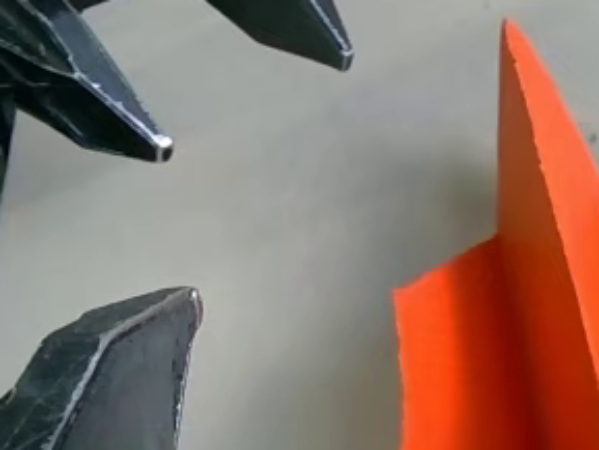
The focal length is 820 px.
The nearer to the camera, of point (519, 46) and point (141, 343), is point (141, 343).
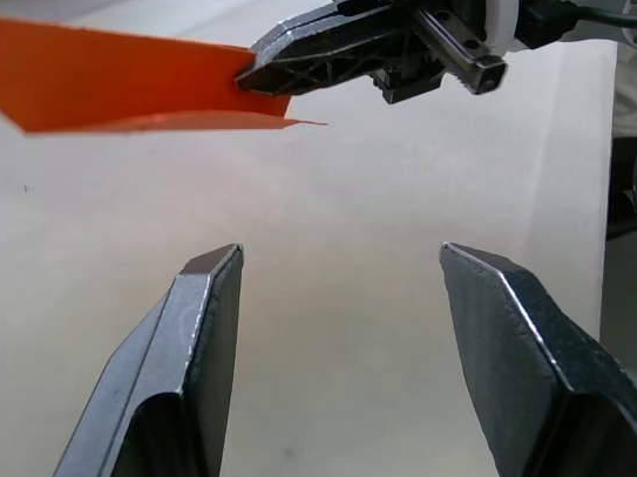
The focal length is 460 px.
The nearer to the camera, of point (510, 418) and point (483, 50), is point (510, 418).
